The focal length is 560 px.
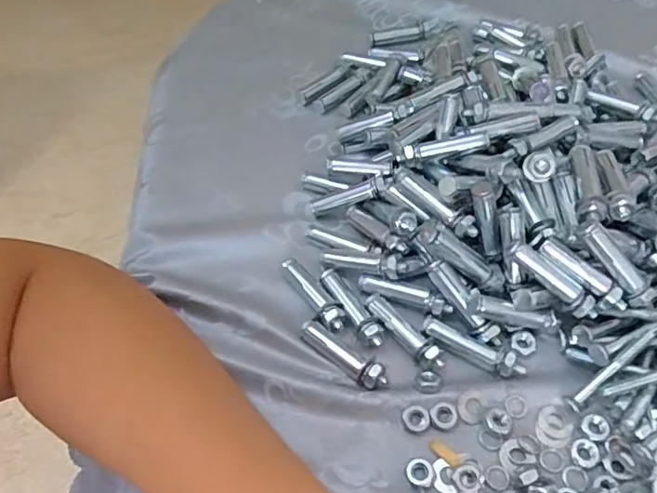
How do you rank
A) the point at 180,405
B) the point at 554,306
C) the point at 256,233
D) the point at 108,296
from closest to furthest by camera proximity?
the point at 180,405
the point at 108,296
the point at 554,306
the point at 256,233

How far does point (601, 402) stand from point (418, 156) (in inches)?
6.57

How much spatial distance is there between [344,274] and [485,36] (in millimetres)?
260

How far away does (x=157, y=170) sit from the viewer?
40.5 centimetres

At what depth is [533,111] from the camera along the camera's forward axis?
1.154ft

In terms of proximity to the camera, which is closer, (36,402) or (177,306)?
(36,402)

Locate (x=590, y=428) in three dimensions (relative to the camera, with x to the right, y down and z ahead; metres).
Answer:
(0.128, 0.089, 0.279)

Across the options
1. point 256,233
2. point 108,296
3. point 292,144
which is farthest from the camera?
point 292,144

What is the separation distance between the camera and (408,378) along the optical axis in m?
0.30

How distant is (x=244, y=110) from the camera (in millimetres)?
439

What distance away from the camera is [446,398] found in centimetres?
28.7

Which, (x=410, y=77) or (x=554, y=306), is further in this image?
(x=410, y=77)

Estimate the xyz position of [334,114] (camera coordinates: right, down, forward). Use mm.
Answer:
(4, -101, 431)

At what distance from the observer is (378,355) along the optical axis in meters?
0.31

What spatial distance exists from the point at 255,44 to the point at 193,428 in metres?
0.37

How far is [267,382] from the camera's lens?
0.30 metres

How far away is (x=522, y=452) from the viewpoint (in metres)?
0.27

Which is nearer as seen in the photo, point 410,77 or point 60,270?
point 60,270

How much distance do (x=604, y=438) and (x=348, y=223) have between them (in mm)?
184

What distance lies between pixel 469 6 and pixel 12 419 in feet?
3.57

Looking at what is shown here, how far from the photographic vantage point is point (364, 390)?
293 millimetres

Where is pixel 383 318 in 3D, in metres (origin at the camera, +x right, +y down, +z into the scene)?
(0.030, 0.040, 0.314)

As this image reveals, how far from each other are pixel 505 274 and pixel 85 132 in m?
1.54
